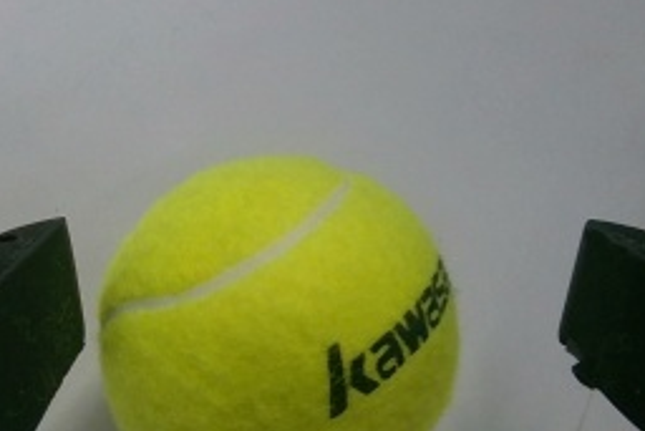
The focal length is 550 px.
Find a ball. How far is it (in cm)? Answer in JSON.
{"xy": [278, 336], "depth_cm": 7.4}
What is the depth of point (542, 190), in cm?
18.9
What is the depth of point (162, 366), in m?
0.078
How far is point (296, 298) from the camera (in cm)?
7.4
